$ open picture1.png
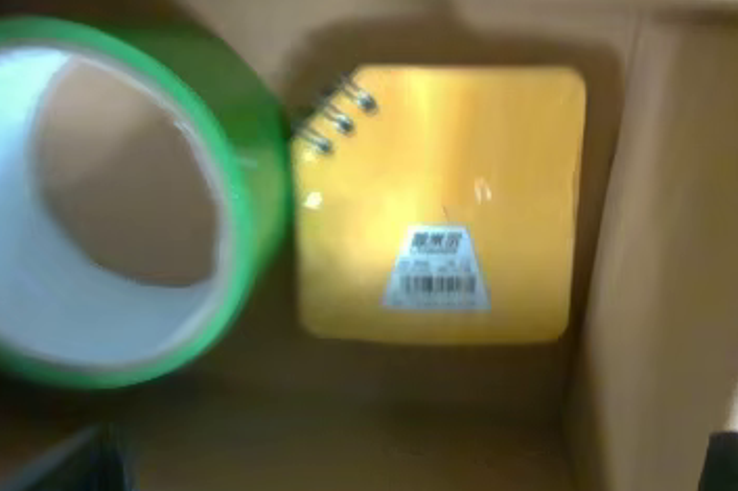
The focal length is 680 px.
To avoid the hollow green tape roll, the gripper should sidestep right.
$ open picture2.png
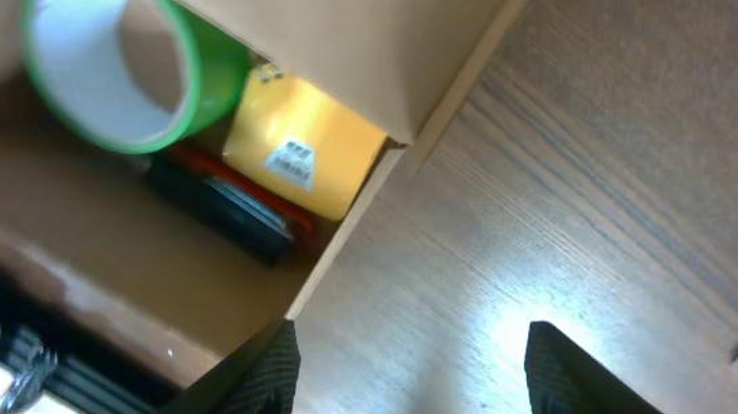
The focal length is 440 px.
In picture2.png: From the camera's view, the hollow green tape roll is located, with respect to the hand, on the left.
